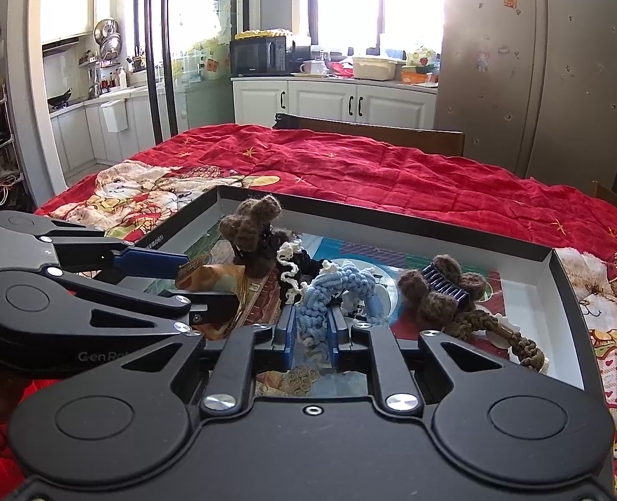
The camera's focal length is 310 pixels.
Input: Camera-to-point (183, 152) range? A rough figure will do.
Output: Roughly 0.50 m from the viewpoint.
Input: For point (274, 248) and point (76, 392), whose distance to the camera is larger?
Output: Point (274, 248) is the more distant one.
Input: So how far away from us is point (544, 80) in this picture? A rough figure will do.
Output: 0.81 m from the camera.
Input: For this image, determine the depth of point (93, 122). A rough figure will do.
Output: The depth is 2.56 m.
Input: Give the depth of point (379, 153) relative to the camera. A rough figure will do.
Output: The depth is 0.46 m.
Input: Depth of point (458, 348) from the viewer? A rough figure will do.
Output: 0.08 m from the camera.
